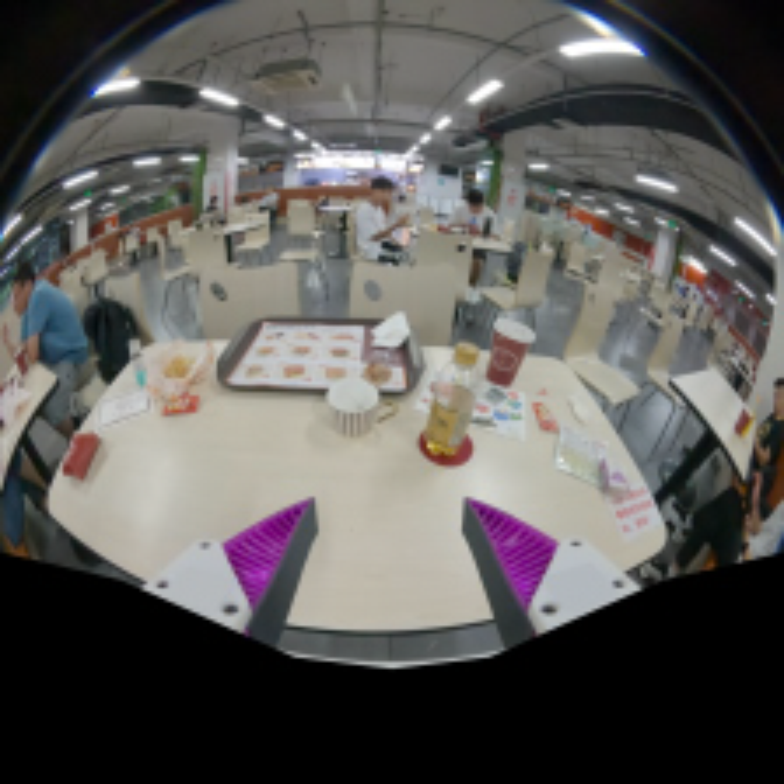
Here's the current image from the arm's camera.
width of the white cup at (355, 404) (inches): 3.2
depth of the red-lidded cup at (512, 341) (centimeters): 55.4
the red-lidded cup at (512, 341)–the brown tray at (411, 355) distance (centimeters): 21.1
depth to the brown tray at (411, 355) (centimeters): 63.8
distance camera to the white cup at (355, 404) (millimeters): 457
